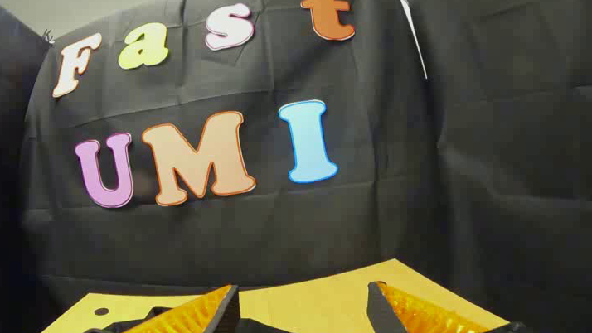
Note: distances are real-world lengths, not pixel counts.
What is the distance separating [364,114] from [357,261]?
0.60 meters

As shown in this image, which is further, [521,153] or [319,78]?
[319,78]

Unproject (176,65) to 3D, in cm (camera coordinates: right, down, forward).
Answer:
(-47.6, -47.3, 96.1)

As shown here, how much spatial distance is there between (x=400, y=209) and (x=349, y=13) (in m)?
0.96

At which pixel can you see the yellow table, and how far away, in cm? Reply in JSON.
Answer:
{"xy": [334, 293], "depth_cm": 68.5}

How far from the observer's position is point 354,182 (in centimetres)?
94.2

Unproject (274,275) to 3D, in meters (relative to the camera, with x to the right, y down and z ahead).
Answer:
(-0.075, 0.420, 0.868)

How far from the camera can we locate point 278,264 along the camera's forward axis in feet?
2.88

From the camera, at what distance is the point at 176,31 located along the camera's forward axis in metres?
0.98

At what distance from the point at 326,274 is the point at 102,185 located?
3.021 feet

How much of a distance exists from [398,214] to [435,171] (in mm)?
251

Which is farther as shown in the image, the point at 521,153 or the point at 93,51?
the point at 93,51

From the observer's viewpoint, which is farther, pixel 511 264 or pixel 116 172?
pixel 116 172

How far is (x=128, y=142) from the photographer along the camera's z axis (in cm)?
87.8

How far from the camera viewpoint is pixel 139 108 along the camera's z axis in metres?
0.91

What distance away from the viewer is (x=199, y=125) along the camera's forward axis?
923 mm

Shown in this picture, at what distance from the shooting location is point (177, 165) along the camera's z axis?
2.901 feet

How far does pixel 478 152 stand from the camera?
0.83 metres
